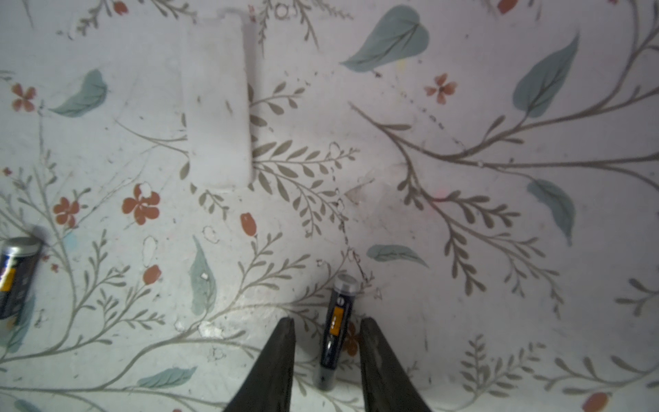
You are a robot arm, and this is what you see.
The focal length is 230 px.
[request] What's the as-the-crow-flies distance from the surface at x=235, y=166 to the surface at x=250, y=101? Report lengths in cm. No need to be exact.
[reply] Roughly 3cm.
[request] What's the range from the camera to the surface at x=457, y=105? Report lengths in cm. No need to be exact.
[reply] Its depth is about 9cm.
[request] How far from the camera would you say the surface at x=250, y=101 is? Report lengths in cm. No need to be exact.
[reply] Roughly 9cm from the viewpoint.
